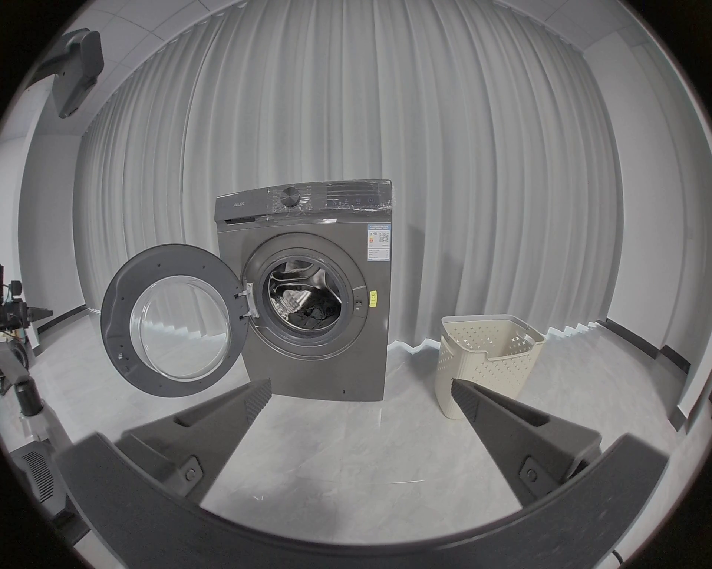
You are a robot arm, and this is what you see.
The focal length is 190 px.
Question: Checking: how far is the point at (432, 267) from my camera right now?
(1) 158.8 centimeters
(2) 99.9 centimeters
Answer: 2

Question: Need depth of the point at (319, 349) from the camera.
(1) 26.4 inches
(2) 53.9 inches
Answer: 1

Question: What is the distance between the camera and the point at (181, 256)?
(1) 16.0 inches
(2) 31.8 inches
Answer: 1

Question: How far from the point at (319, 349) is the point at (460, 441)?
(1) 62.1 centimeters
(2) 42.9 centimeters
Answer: 1

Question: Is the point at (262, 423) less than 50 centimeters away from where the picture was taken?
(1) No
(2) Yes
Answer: 1

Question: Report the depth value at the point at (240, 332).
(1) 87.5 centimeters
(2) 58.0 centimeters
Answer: 2

